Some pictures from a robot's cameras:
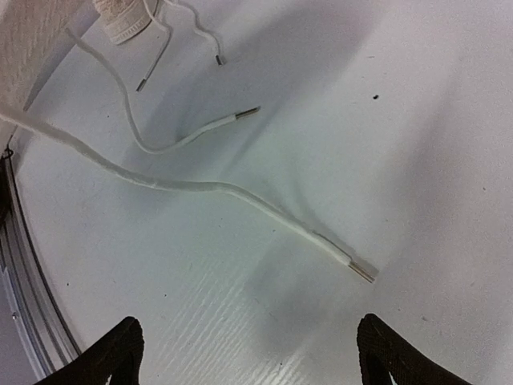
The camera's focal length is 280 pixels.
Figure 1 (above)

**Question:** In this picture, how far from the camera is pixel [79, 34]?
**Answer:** 19.0 in

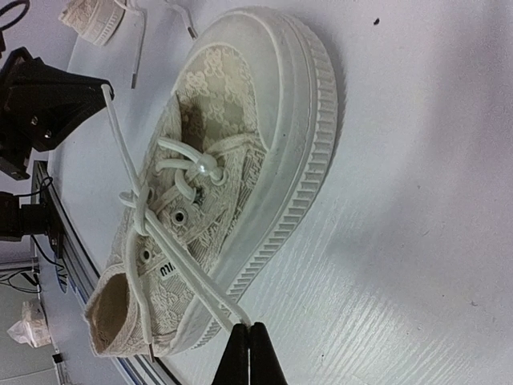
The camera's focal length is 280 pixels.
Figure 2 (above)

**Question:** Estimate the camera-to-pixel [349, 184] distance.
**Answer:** 5.4 in

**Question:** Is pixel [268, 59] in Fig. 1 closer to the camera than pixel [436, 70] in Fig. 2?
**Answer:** no

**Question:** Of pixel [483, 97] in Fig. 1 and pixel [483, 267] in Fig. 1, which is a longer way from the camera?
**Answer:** pixel [483, 97] in Fig. 1

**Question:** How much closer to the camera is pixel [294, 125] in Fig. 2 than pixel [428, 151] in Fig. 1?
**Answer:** 1.7 in

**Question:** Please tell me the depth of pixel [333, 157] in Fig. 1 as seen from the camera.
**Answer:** 7.2 in

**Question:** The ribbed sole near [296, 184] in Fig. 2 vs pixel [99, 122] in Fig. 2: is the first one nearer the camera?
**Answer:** yes

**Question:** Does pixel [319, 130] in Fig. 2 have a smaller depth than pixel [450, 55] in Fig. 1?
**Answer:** yes

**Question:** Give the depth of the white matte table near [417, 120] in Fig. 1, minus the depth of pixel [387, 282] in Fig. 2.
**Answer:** 1.7 in

